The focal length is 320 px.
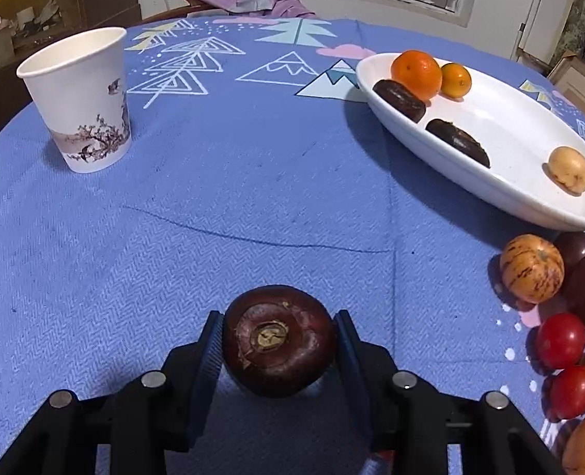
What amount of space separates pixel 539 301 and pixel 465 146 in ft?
0.315

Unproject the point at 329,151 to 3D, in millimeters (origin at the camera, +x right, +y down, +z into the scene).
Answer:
(25, -57, 205)

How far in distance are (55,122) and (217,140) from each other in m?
0.110

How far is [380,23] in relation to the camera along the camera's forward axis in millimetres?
1063

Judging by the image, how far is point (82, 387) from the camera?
0.099m

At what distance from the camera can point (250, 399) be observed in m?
0.109

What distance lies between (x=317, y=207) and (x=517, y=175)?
0.167 metres

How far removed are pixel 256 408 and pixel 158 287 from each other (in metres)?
0.069

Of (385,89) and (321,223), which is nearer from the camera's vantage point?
(321,223)

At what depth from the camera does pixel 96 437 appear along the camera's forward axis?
61 mm

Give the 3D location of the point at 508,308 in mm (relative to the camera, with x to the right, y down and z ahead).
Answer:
(118, 38, 141)

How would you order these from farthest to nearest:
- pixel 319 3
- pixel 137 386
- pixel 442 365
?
pixel 319 3
pixel 442 365
pixel 137 386

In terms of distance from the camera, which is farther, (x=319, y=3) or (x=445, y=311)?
(x=319, y=3)

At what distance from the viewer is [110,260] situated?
5.49 inches

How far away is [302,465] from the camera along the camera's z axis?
9.4cm

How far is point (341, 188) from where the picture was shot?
7.20 inches

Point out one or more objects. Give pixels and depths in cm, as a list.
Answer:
- dark maroon fruit [279, 346]: 10.3 cm

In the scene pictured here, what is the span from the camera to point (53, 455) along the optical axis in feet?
0.138
